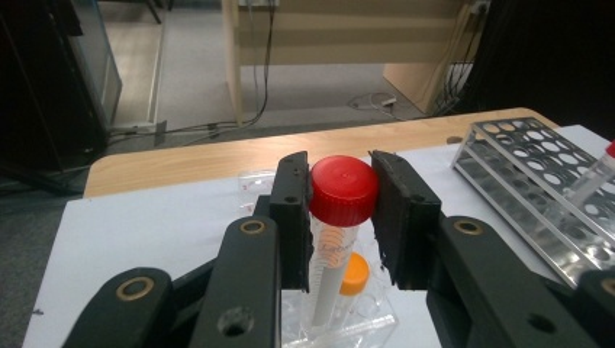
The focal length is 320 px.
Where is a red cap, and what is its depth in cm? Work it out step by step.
Position in the image: (344, 179)
Edges: (314, 190), (376, 192)
Apparent size = √((376 - 314)² + (192 - 190)²) = 62 px
Real size ≈ 1.9 cm
Distance = focal length × real size / apparent size = 320 × 1.9 / 62 = 9.8 cm
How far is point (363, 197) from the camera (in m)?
0.10
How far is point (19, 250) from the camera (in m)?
1.01
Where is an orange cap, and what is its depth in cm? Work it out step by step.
Position in the image: (357, 271)
Edges: (350, 295), (362, 256)
Apparent size = √((362 - 350)² + (295 - 256)²) = 41 px
Real size ≈ 2.1 cm
Distance = focal length × real size / apparent size = 320 × 2.1 / 41 = 16.4 cm
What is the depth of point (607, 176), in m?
0.28
